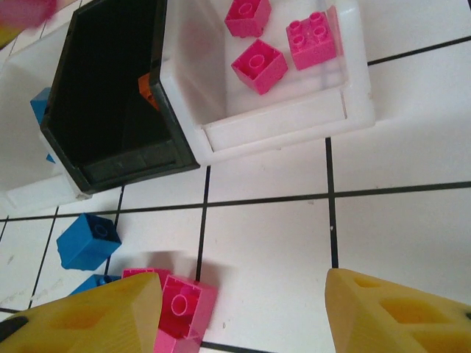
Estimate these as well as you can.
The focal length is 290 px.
> Imagine wiping the image blank with a sideways stroke beginning at the left border. Does the black bin at x=112, y=141 vanish ahead of the centre point?
yes
> To move the black bin at x=112, y=141 away from the middle of the image, do I slide it left or right?
left
